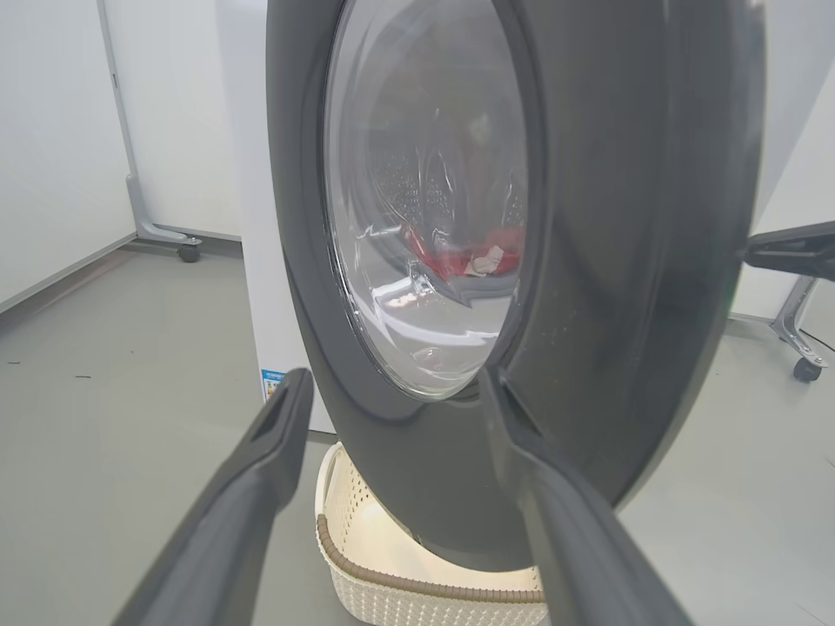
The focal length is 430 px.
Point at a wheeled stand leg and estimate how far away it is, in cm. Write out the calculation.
Pixel: (784, 324)
Edges: (792, 290), (803, 381)
Span in the image = √((803 - 792)² + (381 - 290)²) = 92 px
Real span ≈ 21.1 cm
Depth = focal length × real span / span in the image = 430 × 21.1 / 92 = 98.6 cm
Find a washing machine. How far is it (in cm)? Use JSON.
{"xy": [576, 124], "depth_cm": 10.8}
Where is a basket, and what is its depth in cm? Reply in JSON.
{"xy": [402, 588], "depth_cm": 33.7}
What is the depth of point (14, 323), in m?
0.90
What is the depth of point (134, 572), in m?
0.48
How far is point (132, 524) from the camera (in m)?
0.53
